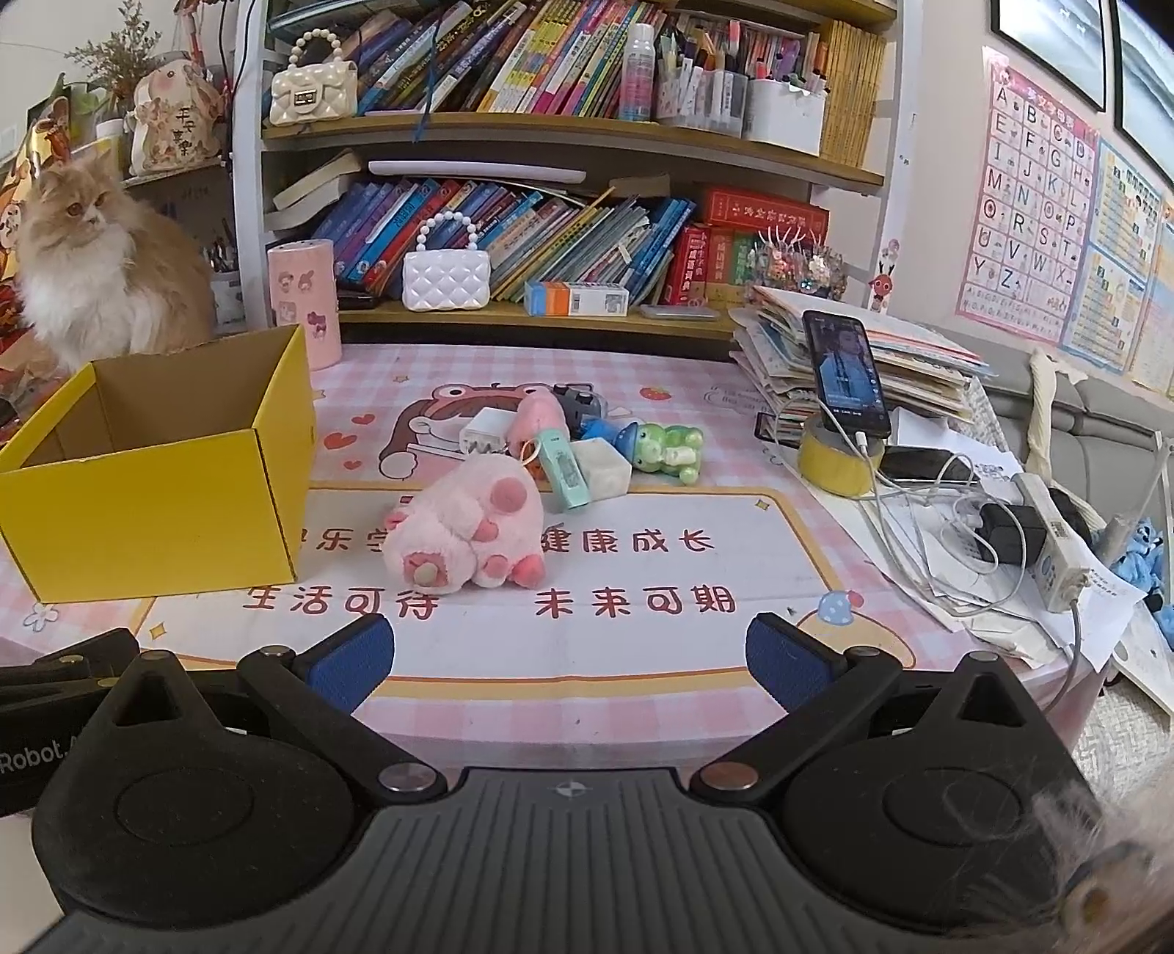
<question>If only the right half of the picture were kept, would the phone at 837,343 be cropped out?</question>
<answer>no</answer>
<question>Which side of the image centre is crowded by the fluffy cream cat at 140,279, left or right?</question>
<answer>left</answer>
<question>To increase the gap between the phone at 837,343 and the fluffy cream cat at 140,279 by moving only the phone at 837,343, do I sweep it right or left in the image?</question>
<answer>right</answer>
